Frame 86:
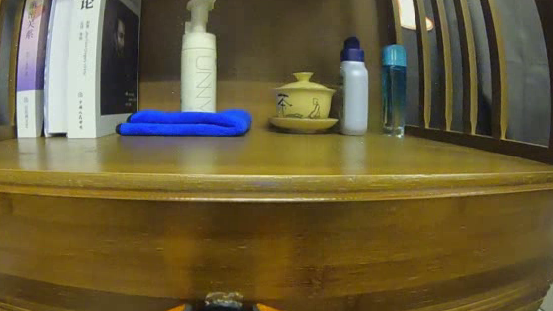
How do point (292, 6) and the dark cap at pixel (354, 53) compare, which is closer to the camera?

the dark cap at pixel (354, 53)

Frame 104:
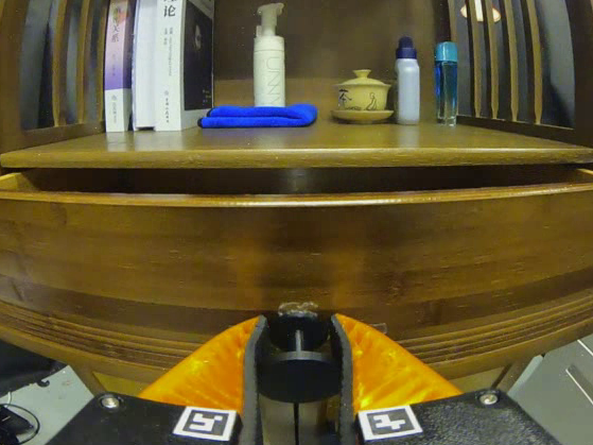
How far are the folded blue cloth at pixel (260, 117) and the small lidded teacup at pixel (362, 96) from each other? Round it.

0.14 m

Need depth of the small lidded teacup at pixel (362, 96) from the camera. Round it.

0.42 m

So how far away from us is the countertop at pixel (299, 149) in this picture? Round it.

0.22 m

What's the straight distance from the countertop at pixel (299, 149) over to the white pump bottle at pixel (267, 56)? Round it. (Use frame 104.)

0.28 m

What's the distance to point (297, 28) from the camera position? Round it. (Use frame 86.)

0.47 m

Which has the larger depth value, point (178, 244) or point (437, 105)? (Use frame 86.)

point (437, 105)

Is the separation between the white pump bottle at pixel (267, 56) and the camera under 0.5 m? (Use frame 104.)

yes

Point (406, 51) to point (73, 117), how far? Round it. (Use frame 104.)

0.44 m

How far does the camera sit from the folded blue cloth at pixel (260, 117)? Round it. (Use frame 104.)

0.40 m

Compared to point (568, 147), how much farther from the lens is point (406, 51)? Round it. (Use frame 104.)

0.18 m

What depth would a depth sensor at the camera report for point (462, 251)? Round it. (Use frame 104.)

0.14 m

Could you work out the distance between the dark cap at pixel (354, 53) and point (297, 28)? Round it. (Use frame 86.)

0.14 m

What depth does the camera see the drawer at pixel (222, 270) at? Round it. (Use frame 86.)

0.15 m

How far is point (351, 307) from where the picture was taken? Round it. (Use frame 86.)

0.16 m

